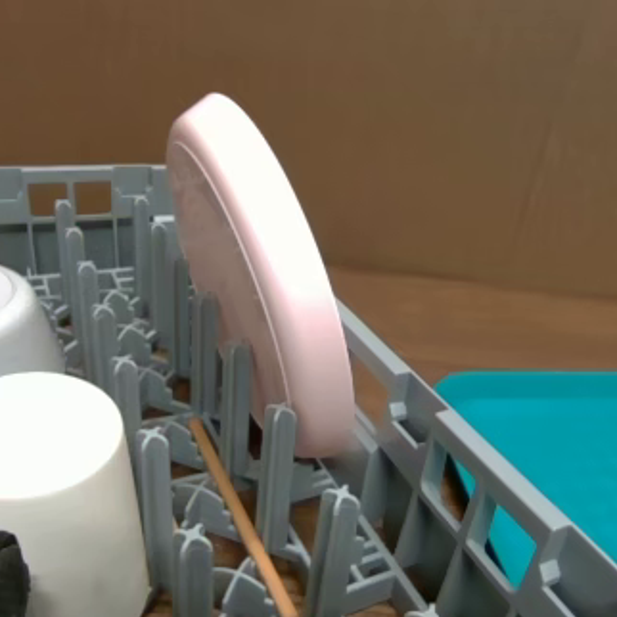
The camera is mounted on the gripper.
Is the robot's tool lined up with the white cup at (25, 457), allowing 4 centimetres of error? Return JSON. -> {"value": false}
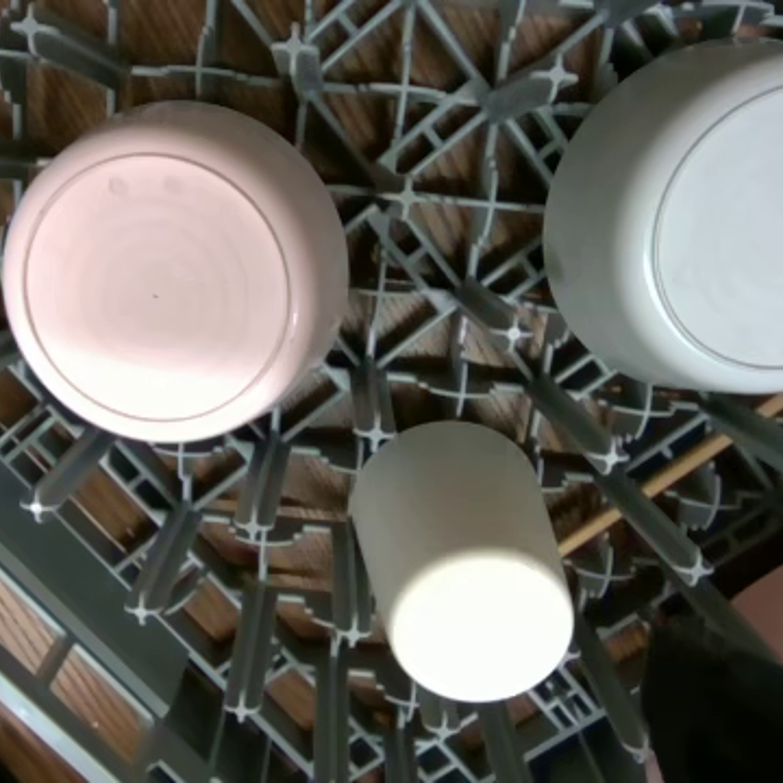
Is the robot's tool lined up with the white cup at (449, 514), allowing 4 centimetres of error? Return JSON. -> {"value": false}
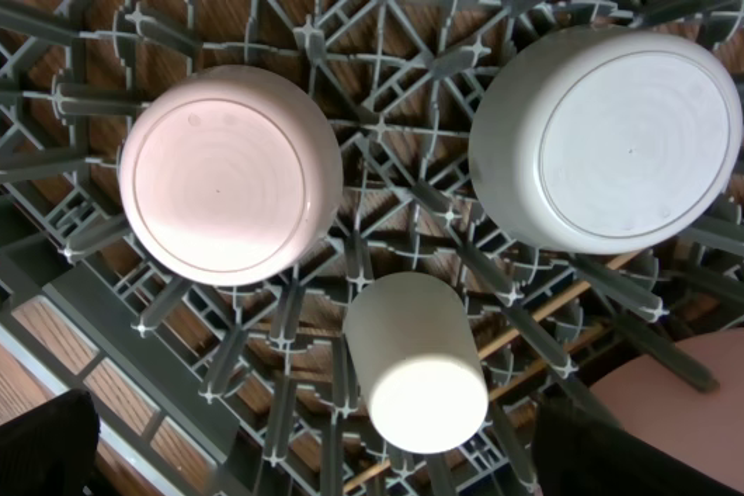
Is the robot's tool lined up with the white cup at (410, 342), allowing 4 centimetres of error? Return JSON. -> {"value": false}
